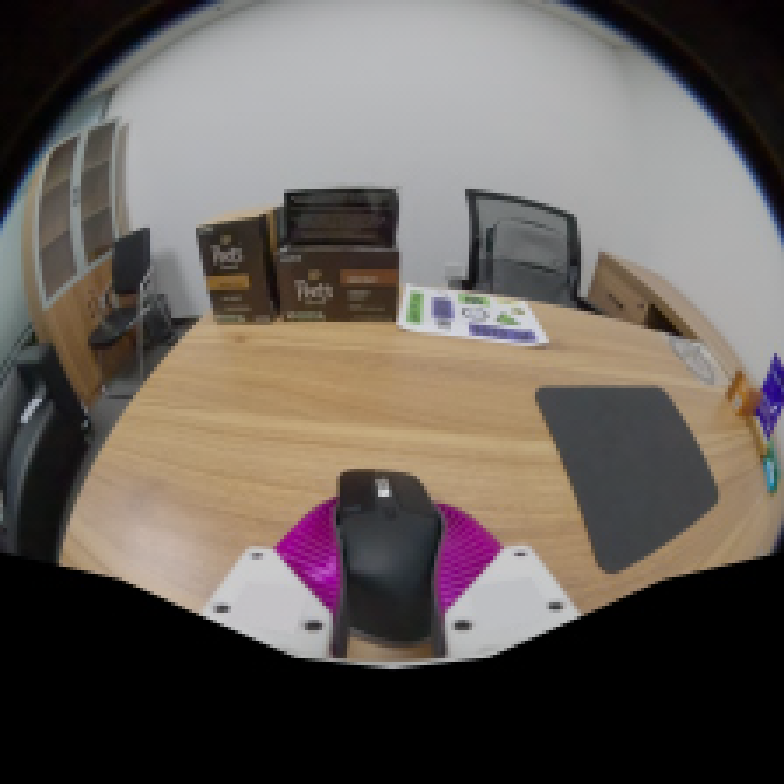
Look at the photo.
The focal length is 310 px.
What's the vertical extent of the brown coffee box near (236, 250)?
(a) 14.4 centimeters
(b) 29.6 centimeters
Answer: (a) 14.4 centimeters
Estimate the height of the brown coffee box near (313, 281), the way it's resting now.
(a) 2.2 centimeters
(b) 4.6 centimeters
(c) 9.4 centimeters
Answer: (c) 9.4 centimeters
